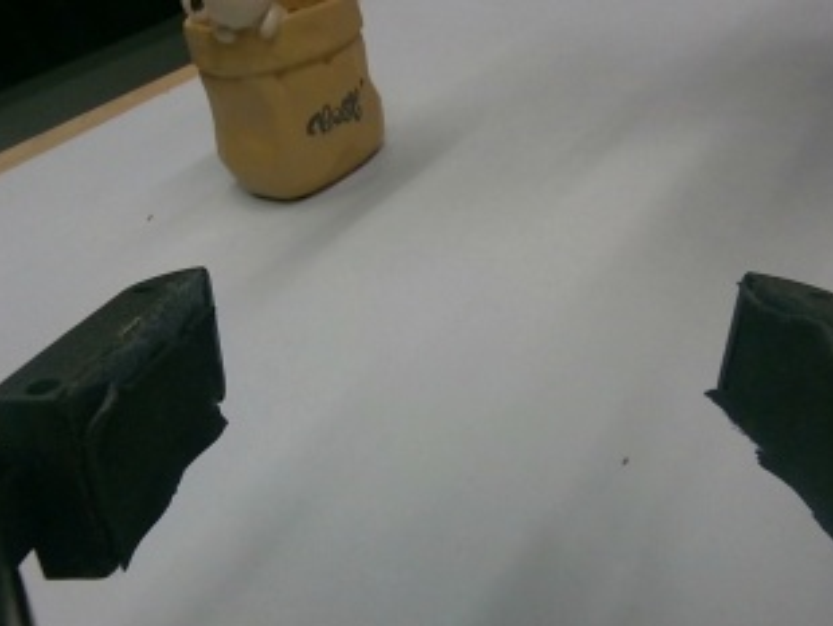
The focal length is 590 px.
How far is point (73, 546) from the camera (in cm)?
6.8
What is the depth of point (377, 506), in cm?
15.9
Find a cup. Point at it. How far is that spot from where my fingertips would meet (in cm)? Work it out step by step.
Where the fingertips would meet: pixel (455, 297), depth ≈ 10.8 cm
Cup: pixel (286, 92), depth ≈ 24.8 cm
Forward = object depth - fingertip depth = 24.8 - 10.8 = 14.0 cm
Right of the fingertips ≈ -6.6 cm
Down from the fingertips ≈ -9.4 cm
Distance = √(forward² + right² + down²) = √(14.0² + (-6.6)² + (-9.4)²) = 18.1 cm
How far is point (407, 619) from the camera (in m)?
0.136
